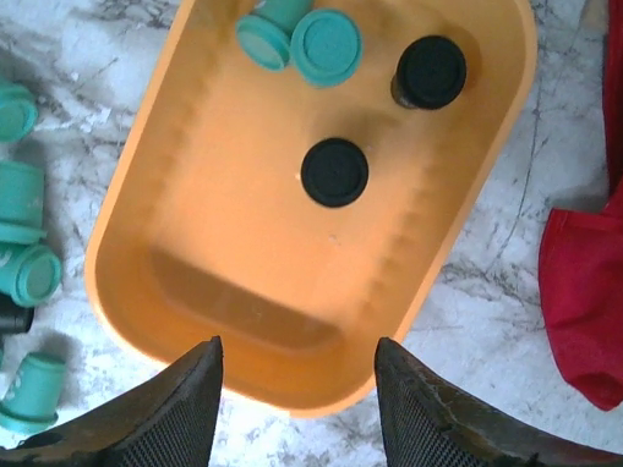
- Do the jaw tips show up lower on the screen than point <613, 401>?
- No.
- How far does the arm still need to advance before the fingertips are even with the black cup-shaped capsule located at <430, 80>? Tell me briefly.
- Roughly 16.1 cm.
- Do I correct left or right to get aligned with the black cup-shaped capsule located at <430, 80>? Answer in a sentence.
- I'm going with right.
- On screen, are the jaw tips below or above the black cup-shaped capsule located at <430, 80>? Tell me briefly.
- In the camera image, the jaw tips are below the black cup-shaped capsule located at <430, 80>.
